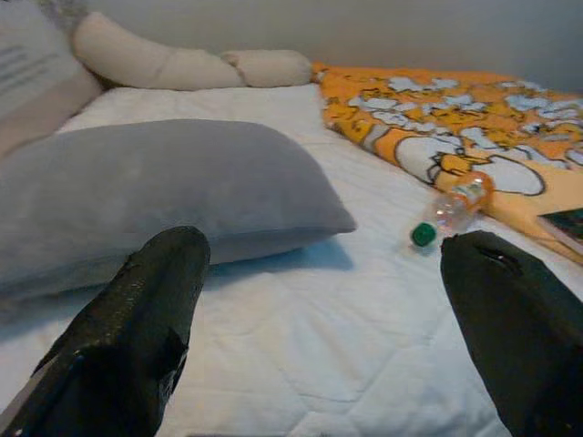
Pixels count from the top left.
Which has more distance from the camera: point (x=410, y=199) or point (x=6, y=106)? Tell me briefly.

Point (x=6, y=106) lies farther out.

Work out whether point (x=77, y=48) or point (x=373, y=401) is the more distant one. Tell me briefly.

I think point (x=77, y=48).

Tell me the depth offset from point (x=352, y=286) to point (x=204, y=103). [inches] Tell me briefly.

Something like 24.1 inches.

What is the direct line distance between point (x=204, y=103) and point (x=77, y=48), in inches? Tell me briefly.

It's about 16.0 inches.

what is distance of point (x=132, y=93) to the camera
[inches] Tell me briefly.

Approximately 43.5 inches.

